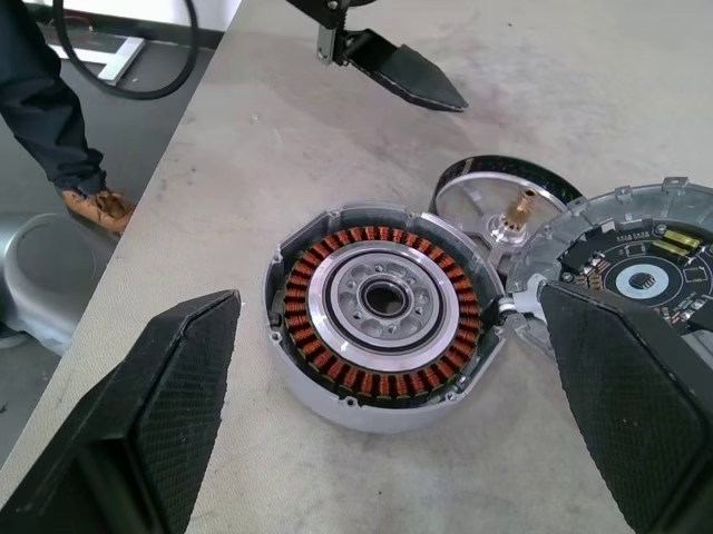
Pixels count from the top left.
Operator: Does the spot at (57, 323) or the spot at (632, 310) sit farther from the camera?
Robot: The spot at (57, 323), it's more distant.
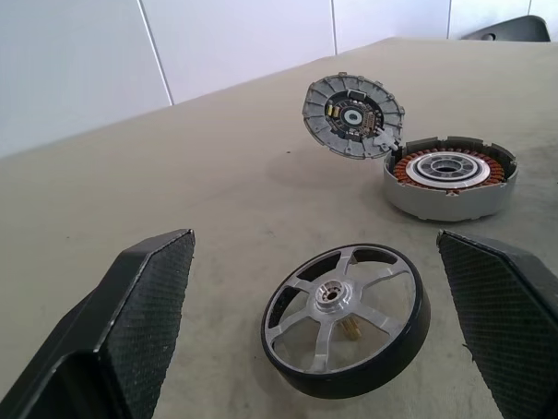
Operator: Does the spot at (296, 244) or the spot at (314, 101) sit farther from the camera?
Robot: The spot at (314, 101), it's more distant.
